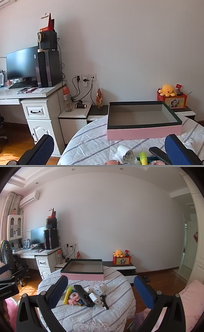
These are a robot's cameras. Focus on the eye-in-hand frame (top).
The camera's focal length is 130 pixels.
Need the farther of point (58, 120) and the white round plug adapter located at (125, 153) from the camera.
Point (58, 120).

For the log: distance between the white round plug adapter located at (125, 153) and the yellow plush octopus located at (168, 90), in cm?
~123 centimetres.

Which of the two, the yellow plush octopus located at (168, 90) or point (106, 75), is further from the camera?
Point (106, 75).

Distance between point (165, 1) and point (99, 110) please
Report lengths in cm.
~160 centimetres.

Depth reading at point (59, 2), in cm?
~144 centimetres.

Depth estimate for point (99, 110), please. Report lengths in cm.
~148 centimetres.

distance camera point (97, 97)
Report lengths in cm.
~151 centimetres.

